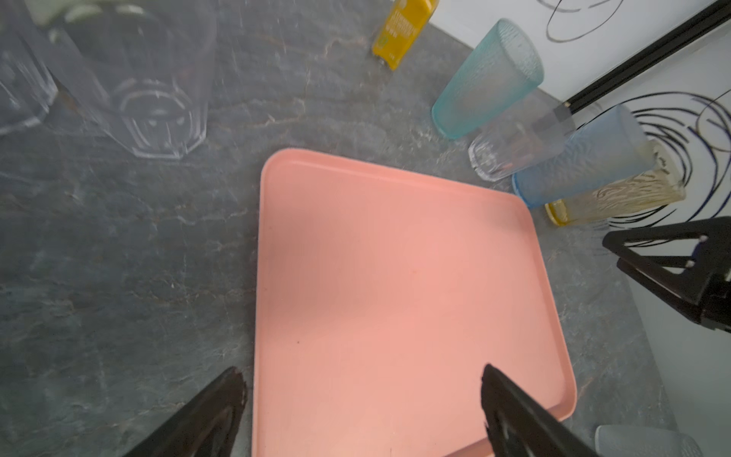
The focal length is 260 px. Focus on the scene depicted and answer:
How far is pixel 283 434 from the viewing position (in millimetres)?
179

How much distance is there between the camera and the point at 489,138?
0.35 meters

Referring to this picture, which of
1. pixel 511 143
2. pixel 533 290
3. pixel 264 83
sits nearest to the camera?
pixel 264 83

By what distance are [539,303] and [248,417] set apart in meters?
0.37

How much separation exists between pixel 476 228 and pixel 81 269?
369 mm

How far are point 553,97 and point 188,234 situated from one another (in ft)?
2.75

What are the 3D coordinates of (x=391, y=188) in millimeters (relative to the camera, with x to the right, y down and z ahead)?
(31, -46, 287)

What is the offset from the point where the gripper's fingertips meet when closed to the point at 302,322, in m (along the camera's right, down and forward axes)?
(-0.048, 0.017, 0.111)

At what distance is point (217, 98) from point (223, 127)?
0.03 meters

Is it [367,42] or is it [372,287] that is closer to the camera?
[372,287]

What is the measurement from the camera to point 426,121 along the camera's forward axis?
0.36 metres

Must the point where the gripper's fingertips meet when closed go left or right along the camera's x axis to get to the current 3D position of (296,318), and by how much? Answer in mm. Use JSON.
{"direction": "left", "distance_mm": 52}

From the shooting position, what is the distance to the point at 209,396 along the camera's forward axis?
76 mm

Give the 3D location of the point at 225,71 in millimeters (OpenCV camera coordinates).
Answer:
(-128, -139, 237)

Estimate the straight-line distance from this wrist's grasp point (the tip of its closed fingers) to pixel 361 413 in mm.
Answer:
141

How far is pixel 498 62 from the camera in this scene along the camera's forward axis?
0.878 feet

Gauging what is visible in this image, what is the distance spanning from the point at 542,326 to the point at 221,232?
0.40 m

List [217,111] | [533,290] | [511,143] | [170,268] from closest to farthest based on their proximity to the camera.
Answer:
[170,268] → [217,111] → [511,143] → [533,290]

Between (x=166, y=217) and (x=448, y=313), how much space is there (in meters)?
0.27

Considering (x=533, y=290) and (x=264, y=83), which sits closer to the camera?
(x=264, y=83)

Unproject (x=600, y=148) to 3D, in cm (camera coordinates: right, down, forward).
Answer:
(28.9, -9.6, 31.2)

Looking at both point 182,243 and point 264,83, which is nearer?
point 182,243

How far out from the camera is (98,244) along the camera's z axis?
0.16 meters

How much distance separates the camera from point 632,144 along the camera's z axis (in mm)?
290

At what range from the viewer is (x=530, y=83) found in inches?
10.79

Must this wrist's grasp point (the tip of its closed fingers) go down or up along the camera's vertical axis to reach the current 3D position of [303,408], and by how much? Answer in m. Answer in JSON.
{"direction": "down", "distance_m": 0.071}

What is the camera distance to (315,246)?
0.746 feet
